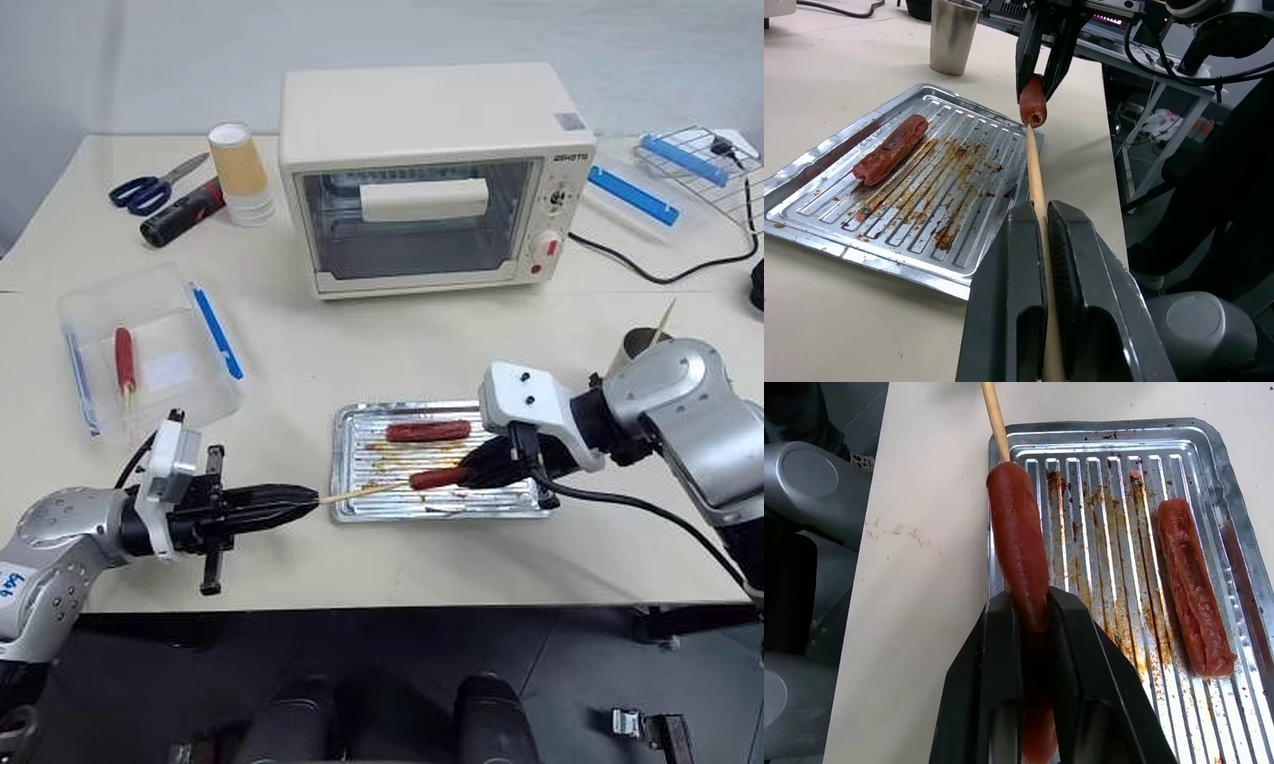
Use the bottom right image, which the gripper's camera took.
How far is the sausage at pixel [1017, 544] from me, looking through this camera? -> 8.7 cm
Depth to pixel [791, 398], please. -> 81.9 cm
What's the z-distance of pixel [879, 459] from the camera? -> 20.7 cm
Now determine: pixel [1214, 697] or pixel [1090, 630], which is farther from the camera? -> Pixel [1214, 697]
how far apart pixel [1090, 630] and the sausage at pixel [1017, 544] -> 3.2 cm
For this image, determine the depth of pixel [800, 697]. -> 28.7 cm
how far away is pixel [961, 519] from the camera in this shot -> 19.2 cm
